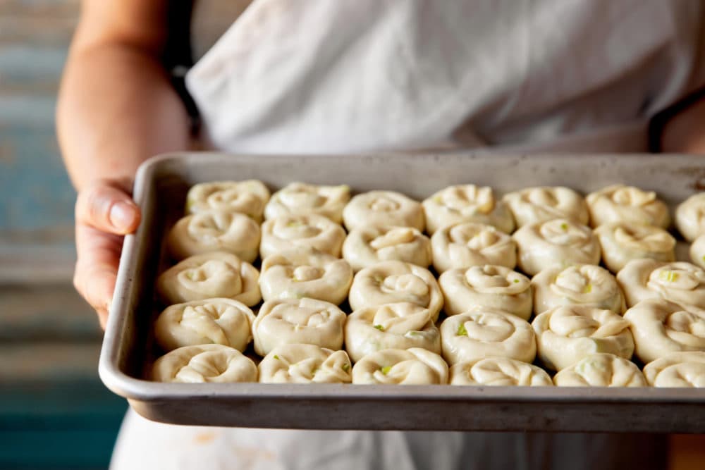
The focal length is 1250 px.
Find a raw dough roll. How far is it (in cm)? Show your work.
Position in the image: (580, 335)
Edges: (536, 337), (630, 332)
Apparent size = √((630 − 536)² + (337 − 332)²) = 94 px
Real size ≈ 6.1 cm
Depth = focal length × real size ÷ apparent size = 1250 × 6.1 ÷ 94 = 81.1 cm
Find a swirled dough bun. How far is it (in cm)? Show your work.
Position in the image: (204, 366)
Edges: (153, 366), (256, 366)
Apparent size = 256 − 153 = 103 px
Real size ≈ 6.4 cm
Depth = focal length × real size ÷ apparent size = 1250 × 6.4 ÷ 103 = 77.7 cm
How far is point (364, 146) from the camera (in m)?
0.981
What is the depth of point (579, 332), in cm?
80.1
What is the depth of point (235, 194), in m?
0.940
